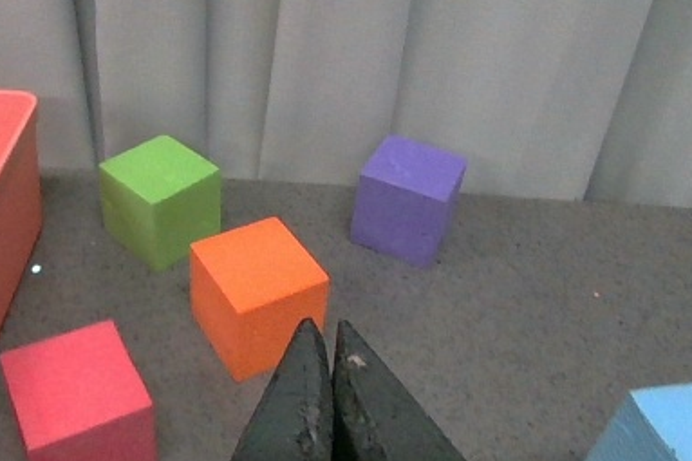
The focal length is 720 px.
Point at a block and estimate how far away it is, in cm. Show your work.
Location: (78, 395)
Edge pixels: (22, 434), (148, 396)
Span in the image = √((148 - 22)² + (434 - 396)²) = 132 px
Real span ≈ 5.9 cm
Distance = focal length · real span / span in the image = 720 · 5.9 / 132 = 32.2 cm
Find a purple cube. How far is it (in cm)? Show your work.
Location: (407, 187)
Edge pixels: (386, 252), (424, 143)
Span in the image = √((424 - 386)² + (252 - 143)²) = 115 px
Real span ≈ 8.5 cm
Distance = focal length · real span / span in the image = 720 · 8.5 / 115 = 53.2 cm
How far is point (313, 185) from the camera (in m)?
0.60
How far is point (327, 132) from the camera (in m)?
0.57
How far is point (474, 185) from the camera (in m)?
0.59
